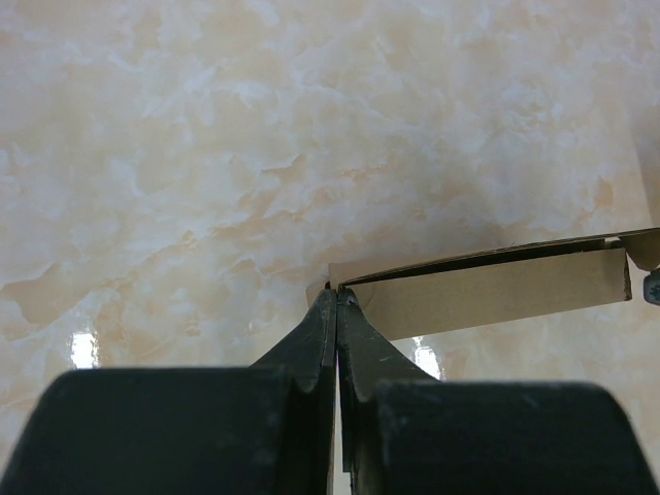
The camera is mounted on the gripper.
Q1. Checking: how far is the spot at pixel 310,184 from my camera right now? Measure in inches.
A1. 9.6

Q2. The spot at pixel 108,69 — depth? Measure in inches.
A2. 9.3

Q3. Distance, the spot at pixel 595,124 to the spot at pixel 452,360? Measure in inches.
A3. 7.7

Q4. Find the distance between the spot at pixel 477,157 and the camera. Measure in inches.
A4. 10.3

Q5. depth from camera for the spot at pixel 564,233
Measure in inches.
A5. 10.4

